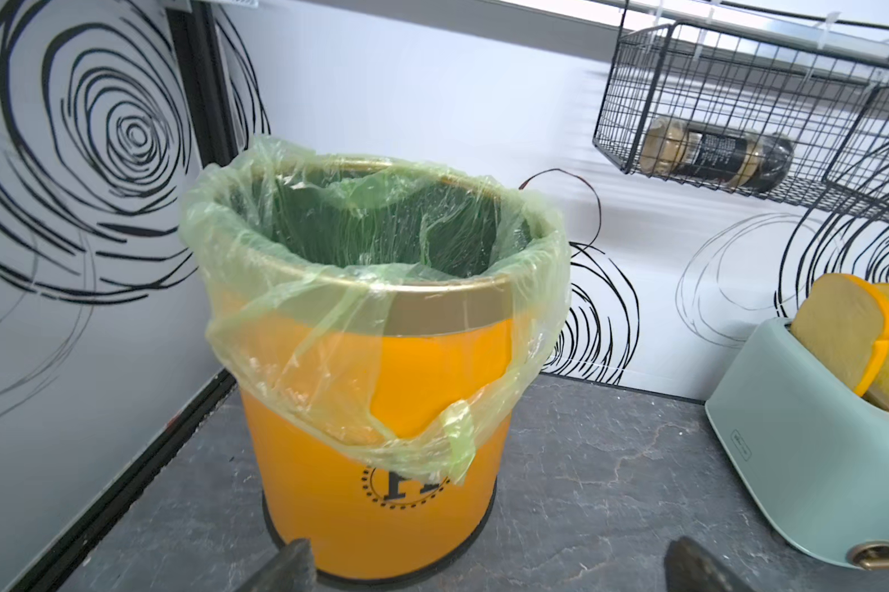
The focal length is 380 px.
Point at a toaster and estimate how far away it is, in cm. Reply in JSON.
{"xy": [854, 471], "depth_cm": 34.2}
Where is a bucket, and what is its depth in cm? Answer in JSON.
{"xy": [359, 356], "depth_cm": 18.0}
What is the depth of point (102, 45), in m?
0.32
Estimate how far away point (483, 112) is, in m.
0.45
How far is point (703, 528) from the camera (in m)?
0.41
